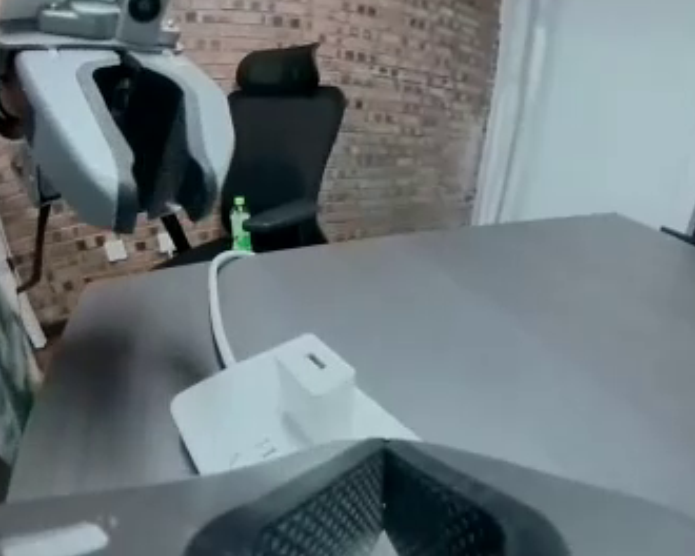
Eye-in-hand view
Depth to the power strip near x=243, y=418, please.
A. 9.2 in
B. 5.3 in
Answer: B
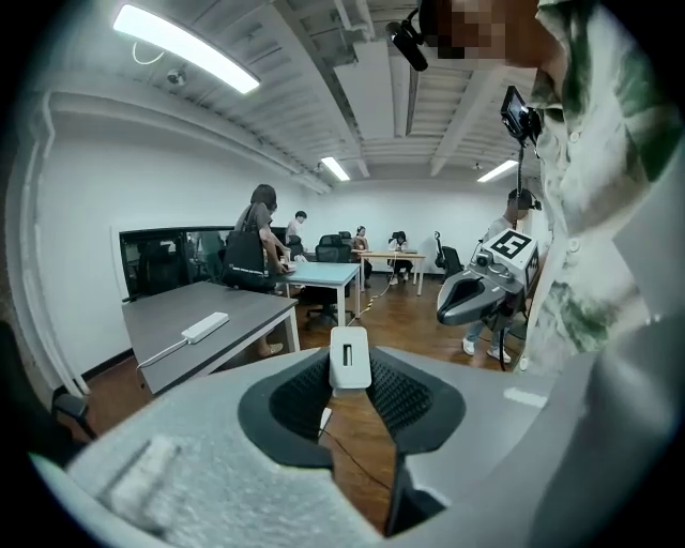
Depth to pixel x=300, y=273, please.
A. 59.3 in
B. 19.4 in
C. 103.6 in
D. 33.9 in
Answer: A
